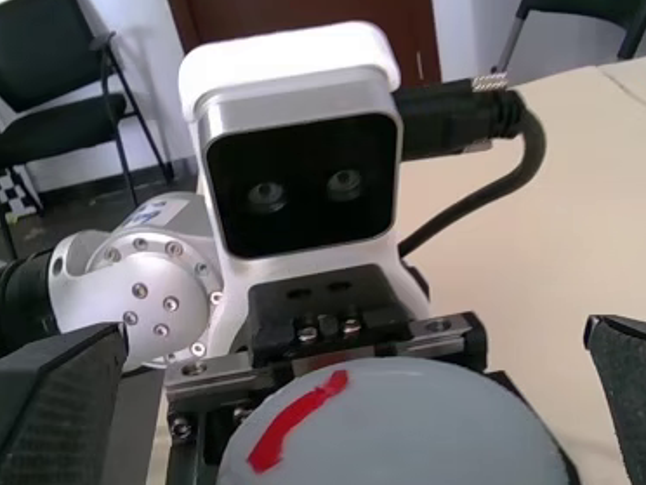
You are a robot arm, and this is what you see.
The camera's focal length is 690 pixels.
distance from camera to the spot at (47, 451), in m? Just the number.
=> 0.070
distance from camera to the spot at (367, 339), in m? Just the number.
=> 0.149
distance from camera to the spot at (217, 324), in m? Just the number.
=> 0.181
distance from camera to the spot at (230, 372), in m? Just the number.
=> 0.147
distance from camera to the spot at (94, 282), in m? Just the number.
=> 0.254
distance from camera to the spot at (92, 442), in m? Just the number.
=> 0.082
